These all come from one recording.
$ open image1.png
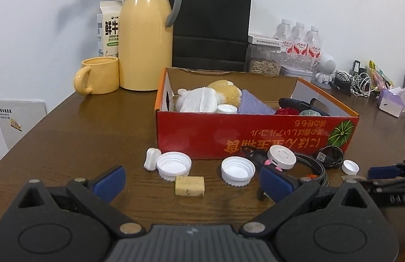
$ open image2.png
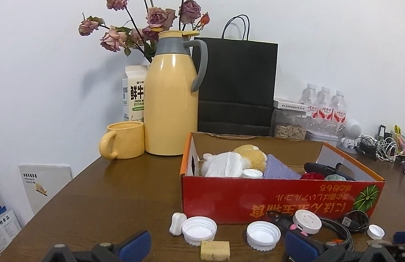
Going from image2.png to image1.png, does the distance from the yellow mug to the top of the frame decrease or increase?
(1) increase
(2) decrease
2
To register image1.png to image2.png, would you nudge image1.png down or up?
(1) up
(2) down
2
